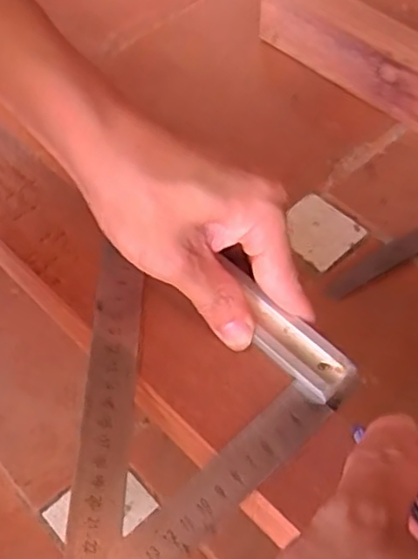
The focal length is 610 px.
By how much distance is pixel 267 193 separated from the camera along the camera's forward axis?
0.927 feet

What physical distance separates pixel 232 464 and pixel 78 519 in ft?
0.243

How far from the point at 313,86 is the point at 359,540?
1.991ft

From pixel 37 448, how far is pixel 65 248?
0.182 meters

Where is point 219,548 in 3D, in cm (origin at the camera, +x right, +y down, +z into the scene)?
(0.7, 18.5, 39.4)

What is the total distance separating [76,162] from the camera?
0.898ft

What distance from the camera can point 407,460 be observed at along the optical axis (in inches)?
7.57

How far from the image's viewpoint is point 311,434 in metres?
0.281

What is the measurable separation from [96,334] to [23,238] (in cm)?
8.0

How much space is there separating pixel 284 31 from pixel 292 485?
1.818 feet

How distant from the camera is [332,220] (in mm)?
578

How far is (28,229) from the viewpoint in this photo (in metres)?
0.358

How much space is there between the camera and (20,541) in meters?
0.405

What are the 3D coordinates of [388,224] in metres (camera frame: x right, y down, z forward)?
(0.165, -0.046, 0.571)

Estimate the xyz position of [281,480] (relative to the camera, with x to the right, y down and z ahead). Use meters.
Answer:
(0.033, 0.093, 0.267)

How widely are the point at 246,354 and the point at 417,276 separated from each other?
0.931ft

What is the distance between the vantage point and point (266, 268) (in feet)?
0.977

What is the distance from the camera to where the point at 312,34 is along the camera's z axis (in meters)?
0.669
